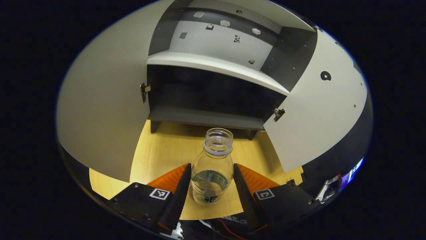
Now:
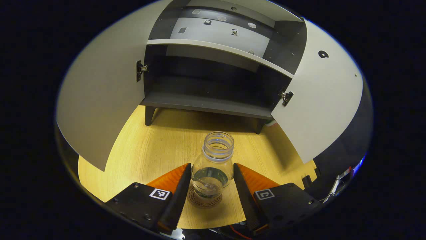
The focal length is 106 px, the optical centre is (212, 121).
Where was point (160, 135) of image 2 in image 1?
[165, 142]
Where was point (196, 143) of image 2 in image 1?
[196, 149]
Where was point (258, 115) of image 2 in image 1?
[250, 127]
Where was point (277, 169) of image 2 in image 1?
[264, 173]
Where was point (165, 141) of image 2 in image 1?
[169, 148]
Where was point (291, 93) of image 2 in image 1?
[283, 110]
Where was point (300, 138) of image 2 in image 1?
[285, 151]
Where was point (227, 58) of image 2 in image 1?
hidden
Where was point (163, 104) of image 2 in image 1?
[168, 119]
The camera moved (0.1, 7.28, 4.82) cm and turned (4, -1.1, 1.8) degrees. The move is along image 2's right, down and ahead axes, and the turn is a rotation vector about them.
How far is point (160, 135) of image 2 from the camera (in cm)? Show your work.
Same point in image 1: (165, 142)
Lens distortion: too large to triangulate
Depth: about 32.6 cm
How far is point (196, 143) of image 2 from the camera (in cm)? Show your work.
Same point in image 1: (196, 149)
Lens distortion: too large to triangulate
Depth: about 33.9 cm
